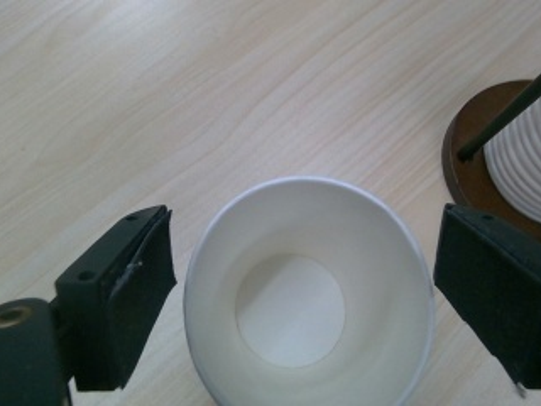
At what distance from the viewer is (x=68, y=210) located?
19.6 cm

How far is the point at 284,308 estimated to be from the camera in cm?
18.2

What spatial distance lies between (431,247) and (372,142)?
6.6 cm

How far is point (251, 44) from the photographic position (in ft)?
0.764

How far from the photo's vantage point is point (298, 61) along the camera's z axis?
229mm

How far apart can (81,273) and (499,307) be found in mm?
82

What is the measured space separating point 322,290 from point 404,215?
0.200 ft

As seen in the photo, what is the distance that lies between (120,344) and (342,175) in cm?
15.8

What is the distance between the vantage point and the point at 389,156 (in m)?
0.209

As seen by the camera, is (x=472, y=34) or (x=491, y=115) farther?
(x=472, y=34)

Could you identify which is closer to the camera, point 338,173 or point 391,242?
point 391,242

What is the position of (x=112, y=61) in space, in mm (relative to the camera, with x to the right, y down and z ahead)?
(-98, -88, 227)

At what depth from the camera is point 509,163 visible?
0.579 feet

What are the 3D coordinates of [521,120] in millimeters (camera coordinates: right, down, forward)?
(114, -37, 166)

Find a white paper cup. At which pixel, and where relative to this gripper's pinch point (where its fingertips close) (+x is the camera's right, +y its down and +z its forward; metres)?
(308, 308), offset (0.010, 0.045, 0.068)

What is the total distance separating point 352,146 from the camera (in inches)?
8.31

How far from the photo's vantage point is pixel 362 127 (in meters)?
0.215

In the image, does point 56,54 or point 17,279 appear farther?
point 56,54
